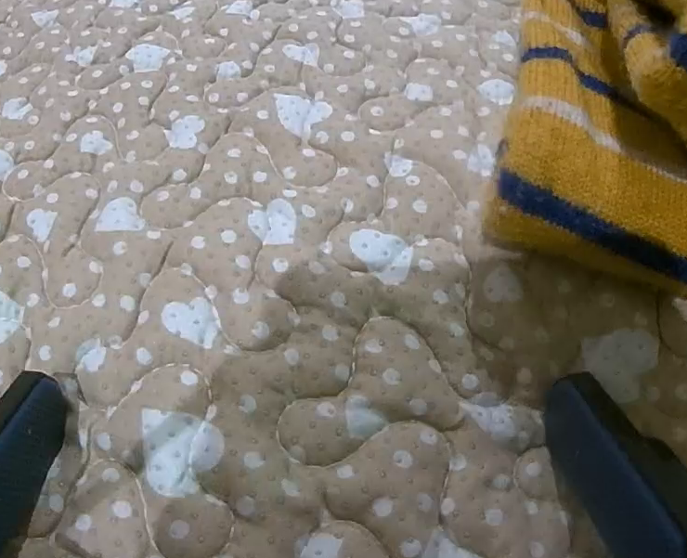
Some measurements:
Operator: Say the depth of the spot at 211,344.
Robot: 111 millimetres
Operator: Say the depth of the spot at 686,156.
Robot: 107 millimetres
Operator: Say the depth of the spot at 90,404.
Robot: 102 millimetres
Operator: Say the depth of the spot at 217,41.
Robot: 170 millimetres
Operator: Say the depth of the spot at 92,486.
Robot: 92 millimetres
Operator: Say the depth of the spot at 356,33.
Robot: 172 millimetres
